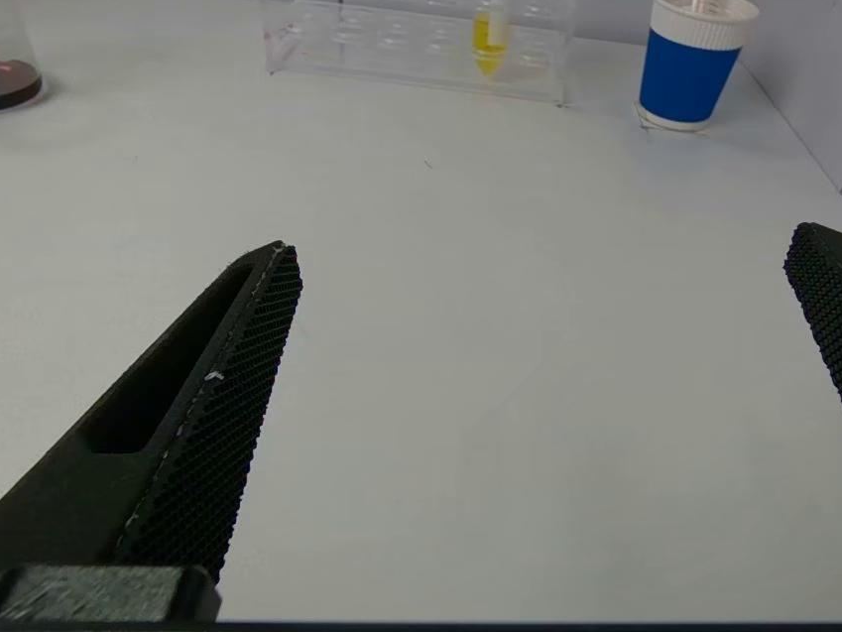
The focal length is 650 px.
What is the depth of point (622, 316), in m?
0.329
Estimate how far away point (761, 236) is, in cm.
40.4
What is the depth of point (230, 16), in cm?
59.0
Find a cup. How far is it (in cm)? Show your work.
Pixel: (697, 40)
Endpoints: (679, 129), (705, 11)
Size in the image = sqrt((705 - 679)**2 + (129 - 11)**2) = 121 px
Actual size ~ 8.9 cm
Distance = focal length * actual size / size in the image = 650 * 8.9 / 121 = 47.8 cm
